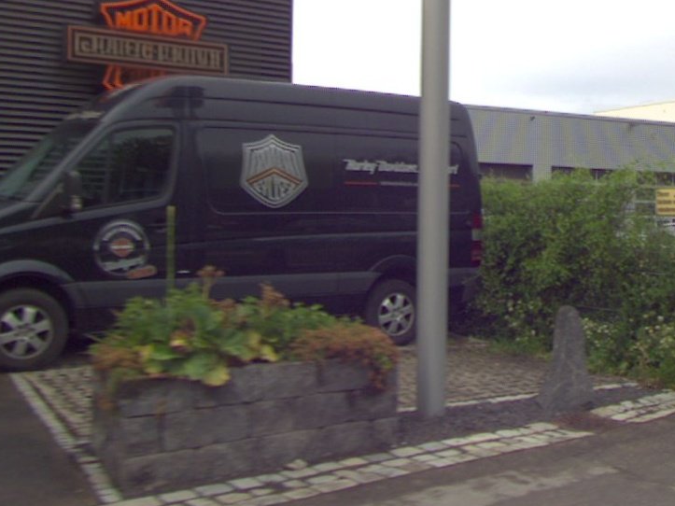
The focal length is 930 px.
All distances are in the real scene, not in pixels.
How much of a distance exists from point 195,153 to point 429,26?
9.55ft

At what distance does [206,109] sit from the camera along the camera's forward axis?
877 cm

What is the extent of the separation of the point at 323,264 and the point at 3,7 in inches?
166

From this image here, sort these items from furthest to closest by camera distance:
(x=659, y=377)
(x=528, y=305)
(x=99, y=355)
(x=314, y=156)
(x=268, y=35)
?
(x=268, y=35)
(x=528, y=305)
(x=314, y=156)
(x=659, y=377)
(x=99, y=355)

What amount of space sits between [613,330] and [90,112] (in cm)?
527

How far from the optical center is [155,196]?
848cm

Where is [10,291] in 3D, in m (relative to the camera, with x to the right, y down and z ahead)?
(-2.66, 0.30, 7.99)

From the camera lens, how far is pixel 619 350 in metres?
8.77

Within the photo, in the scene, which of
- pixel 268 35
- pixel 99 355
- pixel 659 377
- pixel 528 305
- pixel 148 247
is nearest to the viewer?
pixel 99 355

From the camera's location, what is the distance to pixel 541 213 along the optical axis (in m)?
10.0

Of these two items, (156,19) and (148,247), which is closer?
(148,247)

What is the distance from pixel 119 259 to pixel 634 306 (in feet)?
15.9

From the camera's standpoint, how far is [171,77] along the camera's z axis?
8689mm

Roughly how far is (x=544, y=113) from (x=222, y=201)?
32646 millimetres

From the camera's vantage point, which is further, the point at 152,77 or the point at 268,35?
the point at 268,35

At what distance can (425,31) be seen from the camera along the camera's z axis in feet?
21.6

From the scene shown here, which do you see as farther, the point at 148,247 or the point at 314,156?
the point at 314,156

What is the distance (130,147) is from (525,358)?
167 inches

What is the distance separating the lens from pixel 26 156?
968 centimetres

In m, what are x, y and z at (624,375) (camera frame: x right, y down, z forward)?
(2.62, 1.08, 8.24)

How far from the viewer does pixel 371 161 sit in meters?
9.50

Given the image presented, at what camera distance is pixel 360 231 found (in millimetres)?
9469

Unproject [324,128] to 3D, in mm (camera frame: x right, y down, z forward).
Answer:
(-113, -1200, 9325)
